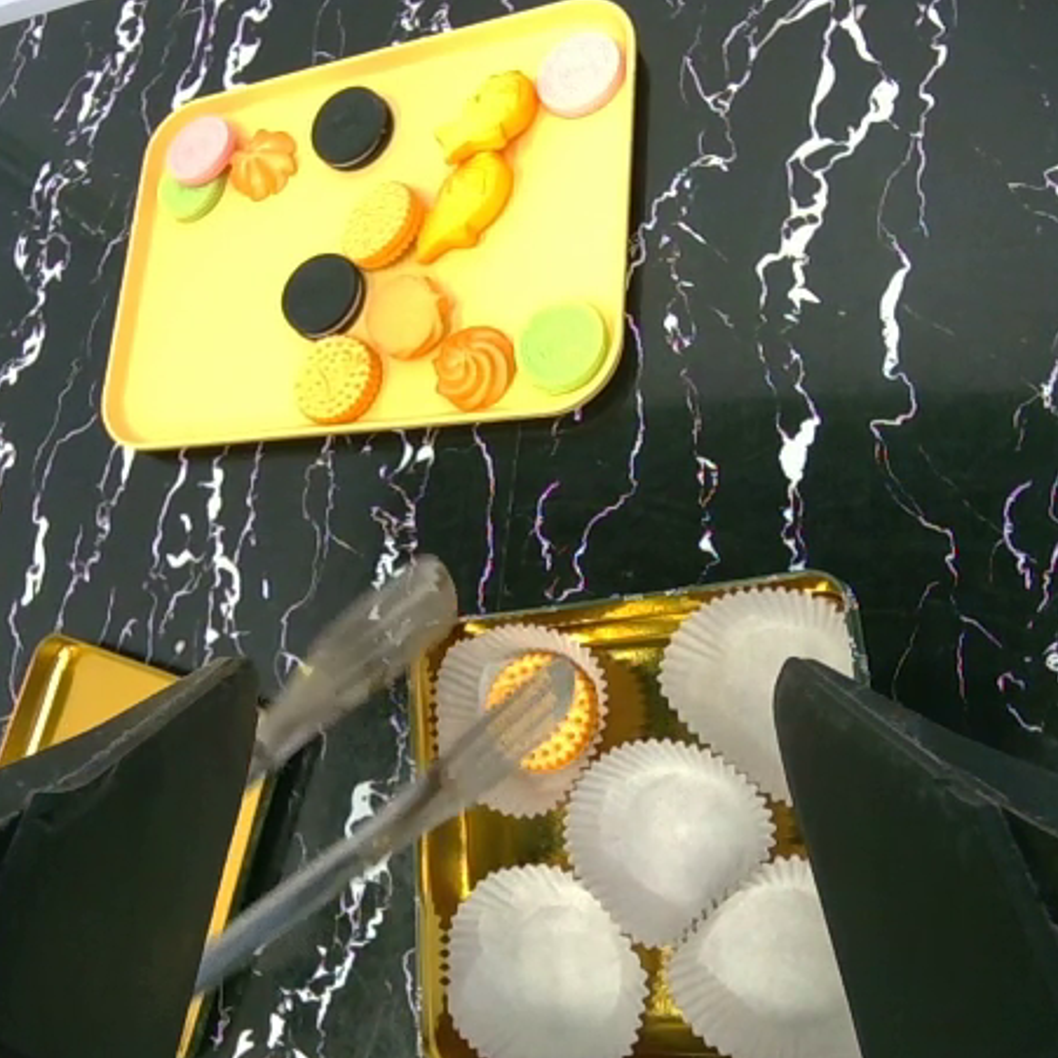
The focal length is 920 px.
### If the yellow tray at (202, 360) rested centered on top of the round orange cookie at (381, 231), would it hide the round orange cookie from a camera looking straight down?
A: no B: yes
B

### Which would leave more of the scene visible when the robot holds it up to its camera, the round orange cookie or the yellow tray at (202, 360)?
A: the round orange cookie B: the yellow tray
A

